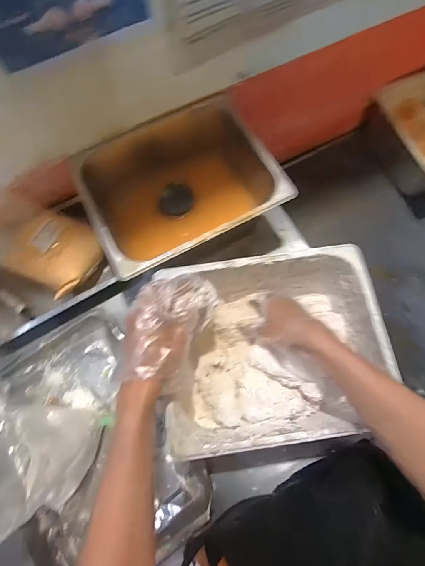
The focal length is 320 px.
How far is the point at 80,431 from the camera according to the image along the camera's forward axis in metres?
0.498

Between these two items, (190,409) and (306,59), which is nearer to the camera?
(190,409)

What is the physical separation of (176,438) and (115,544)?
0.127 meters

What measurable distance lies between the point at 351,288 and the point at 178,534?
0.444m

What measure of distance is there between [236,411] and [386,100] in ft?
3.192

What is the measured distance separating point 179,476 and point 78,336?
29.0 cm

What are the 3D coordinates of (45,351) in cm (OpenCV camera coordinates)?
(-29.8, 12.1, 57.2)

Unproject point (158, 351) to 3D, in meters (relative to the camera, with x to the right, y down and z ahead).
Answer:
(-0.061, 0.077, 0.364)

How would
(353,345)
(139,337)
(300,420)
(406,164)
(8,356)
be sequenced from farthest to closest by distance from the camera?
(406,164) > (8,356) > (353,345) > (300,420) > (139,337)

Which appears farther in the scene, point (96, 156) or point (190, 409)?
point (96, 156)

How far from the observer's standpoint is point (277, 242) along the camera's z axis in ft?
2.270

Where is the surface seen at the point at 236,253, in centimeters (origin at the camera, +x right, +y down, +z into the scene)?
(5.0, -6.2, 67.1)

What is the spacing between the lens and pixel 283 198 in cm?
53.1

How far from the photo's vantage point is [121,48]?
45.8 cm

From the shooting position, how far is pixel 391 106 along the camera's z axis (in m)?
0.940

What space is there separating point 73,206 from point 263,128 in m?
0.519

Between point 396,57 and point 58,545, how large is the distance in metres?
1.286

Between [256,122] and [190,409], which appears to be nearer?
[190,409]

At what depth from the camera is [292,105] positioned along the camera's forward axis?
795 mm

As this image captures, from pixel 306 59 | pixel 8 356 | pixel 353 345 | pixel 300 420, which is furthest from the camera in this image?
pixel 306 59

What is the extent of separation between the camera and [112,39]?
0.439 meters

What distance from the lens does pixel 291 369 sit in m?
0.494

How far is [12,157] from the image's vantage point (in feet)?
1.654
